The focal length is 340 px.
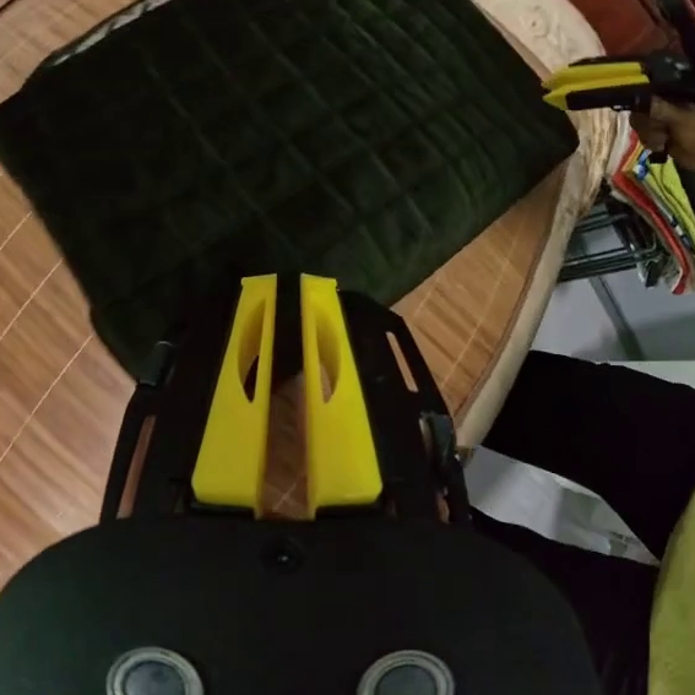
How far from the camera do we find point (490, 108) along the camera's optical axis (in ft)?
1.22

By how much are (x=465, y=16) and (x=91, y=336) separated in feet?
2.16

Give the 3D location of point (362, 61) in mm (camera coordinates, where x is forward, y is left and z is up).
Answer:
(298, -30, 308)

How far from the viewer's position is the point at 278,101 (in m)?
0.26

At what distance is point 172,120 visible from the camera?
22.8 centimetres

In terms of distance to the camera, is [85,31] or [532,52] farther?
[532,52]

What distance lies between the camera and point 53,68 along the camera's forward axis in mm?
171

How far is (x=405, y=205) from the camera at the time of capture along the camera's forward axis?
1.025 ft

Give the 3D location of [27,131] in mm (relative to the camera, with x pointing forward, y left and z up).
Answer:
(168, 268, 177)

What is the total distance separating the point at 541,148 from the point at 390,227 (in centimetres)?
31.2

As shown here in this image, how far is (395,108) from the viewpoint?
31.1 centimetres

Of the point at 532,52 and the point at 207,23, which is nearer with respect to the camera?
the point at 207,23

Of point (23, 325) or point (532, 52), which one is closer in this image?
point (23, 325)

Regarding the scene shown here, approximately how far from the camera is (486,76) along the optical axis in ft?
1.22

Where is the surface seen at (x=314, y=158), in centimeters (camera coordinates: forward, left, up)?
(27.7, 2.5, 16.7)

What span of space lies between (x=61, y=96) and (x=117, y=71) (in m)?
0.06

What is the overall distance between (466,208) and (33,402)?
1.538 feet

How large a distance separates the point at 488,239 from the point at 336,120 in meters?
0.23

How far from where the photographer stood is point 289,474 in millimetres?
309

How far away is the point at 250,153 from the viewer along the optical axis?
25.6 centimetres

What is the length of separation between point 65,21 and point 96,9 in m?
0.04
